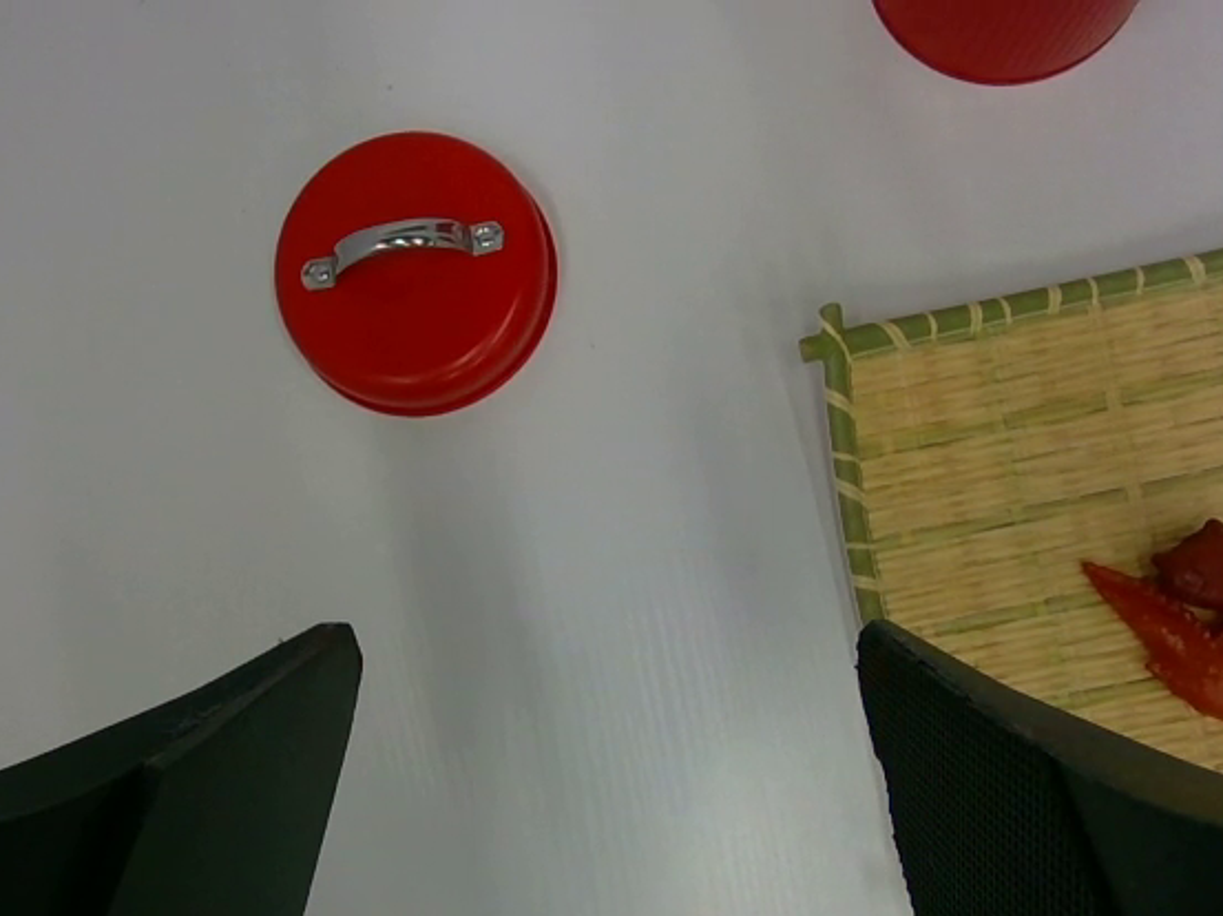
To fit around the red lid at pixel (419, 310), the fingers should spread eleven centimetres.
The camera's distance to the red lid at pixel (419, 310) comes out to thirty-two centimetres.
